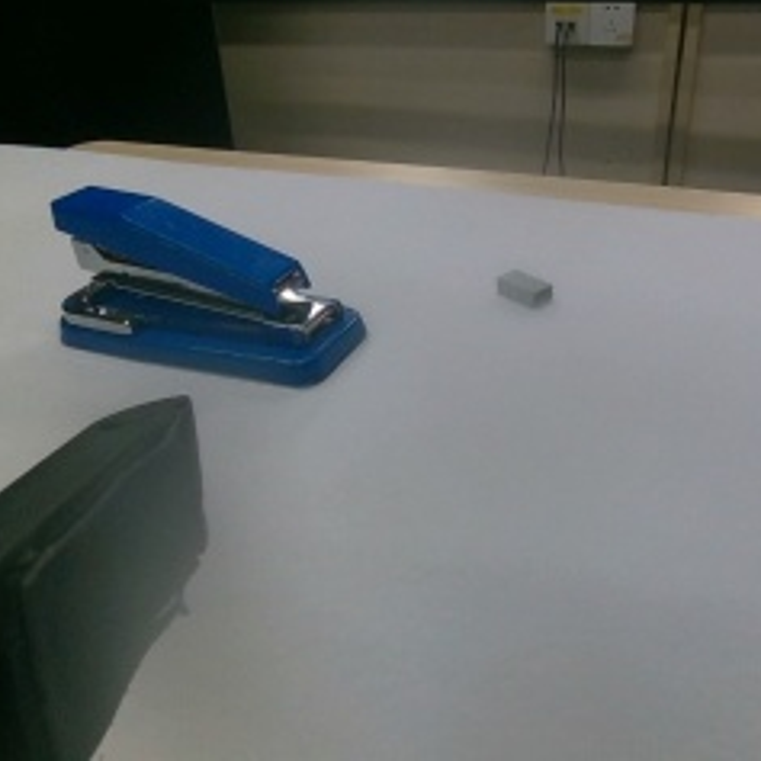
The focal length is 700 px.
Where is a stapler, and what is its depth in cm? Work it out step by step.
Location: (194, 300)
Opposite edges: (189, 363), (217, 224)
Size in the image = sqrt((217 - 189)^2 + (363 - 224)^2) = 142 px
Real size ≈ 5.7 cm
Depth = focal length * real size / size in the image = 700 * 5.7 / 142 = 28.1 cm
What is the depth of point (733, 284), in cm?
32.1
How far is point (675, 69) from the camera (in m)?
1.37
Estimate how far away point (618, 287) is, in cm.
32.4
